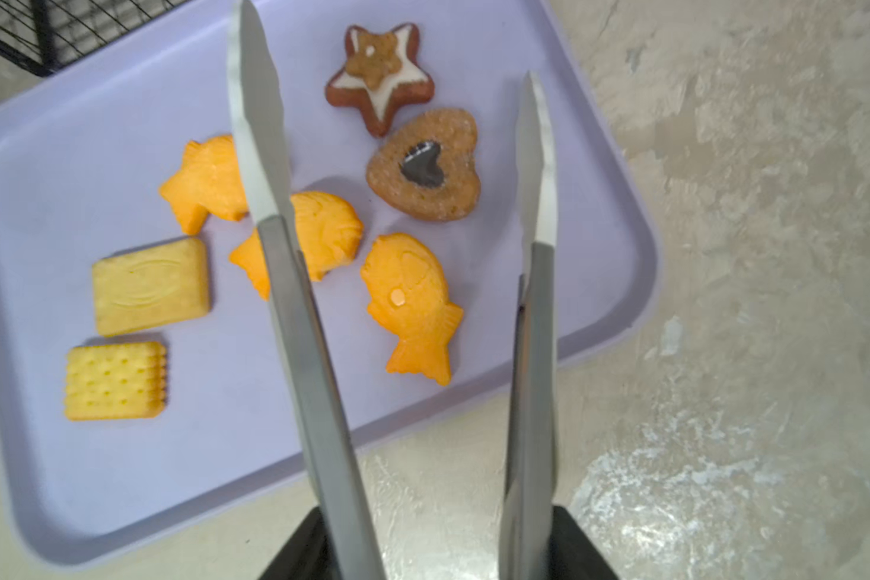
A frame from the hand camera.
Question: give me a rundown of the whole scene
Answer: A pale purple tray sits on a worn, beige surface, with a bit of black wire mesh at the top left. On it are three orange fish-shaped pieces, two yellow biscuit-like rectangles, a brown and white star and a brown heart with a dark center. Two long grey gripper fingers reach in over the tray from the bottom.

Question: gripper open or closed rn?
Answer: Open, fingers spread apart

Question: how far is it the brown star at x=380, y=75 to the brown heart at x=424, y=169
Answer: 48 millimeters

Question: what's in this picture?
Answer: Small snack-shaped items lie on a light purple tray under a two-finger gripper.

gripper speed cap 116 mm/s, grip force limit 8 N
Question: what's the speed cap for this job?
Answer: The gripper speed cap is 116 mm/s.

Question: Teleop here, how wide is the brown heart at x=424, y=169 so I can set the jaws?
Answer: 49 millimeters

